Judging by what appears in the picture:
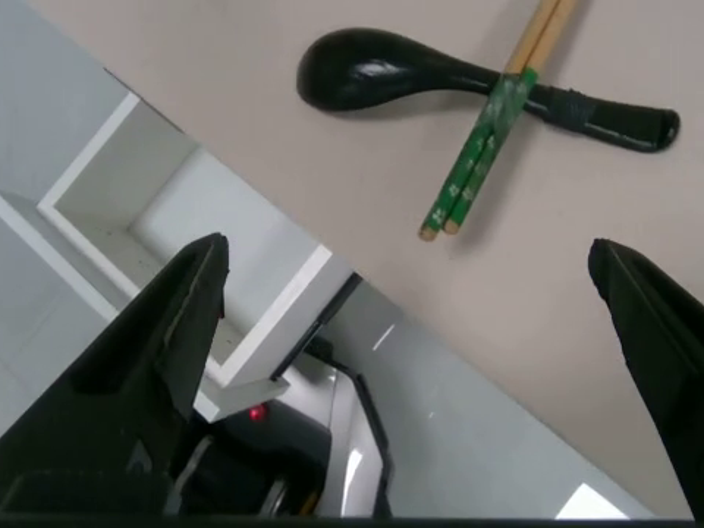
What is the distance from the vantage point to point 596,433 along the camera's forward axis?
21.9 centimetres

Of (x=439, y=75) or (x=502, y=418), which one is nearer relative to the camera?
(x=439, y=75)

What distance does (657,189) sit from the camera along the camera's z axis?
23.7 centimetres

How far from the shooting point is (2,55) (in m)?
1.31

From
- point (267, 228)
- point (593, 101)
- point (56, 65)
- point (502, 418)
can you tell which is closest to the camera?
point (593, 101)

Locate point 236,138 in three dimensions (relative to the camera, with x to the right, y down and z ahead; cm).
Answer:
(-6.3, -7.0, 26.9)

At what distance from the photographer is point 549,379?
225 millimetres

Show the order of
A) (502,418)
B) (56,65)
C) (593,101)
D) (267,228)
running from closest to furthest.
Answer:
(593,101), (267,228), (502,418), (56,65)

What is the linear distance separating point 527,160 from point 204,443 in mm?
788

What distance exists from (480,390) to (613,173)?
0.78m

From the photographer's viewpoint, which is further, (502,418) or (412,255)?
(502,418)

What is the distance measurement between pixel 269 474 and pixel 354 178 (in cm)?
71.4

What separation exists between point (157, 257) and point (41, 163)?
2.541 ft

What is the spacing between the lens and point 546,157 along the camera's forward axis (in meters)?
0.25

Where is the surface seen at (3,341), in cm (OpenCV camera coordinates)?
(-86.0, 19.1, 122.0)

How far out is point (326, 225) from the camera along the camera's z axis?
0.832 feet

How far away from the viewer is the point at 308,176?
260 millimetres

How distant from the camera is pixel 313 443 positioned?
0.79m

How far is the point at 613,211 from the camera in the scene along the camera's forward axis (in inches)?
9.33

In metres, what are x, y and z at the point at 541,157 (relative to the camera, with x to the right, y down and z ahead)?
(0.100, -0.056, 0.247)

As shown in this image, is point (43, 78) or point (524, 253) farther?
point (43, 78)

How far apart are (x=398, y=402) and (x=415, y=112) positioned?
2.652 feet

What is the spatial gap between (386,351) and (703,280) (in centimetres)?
79.0
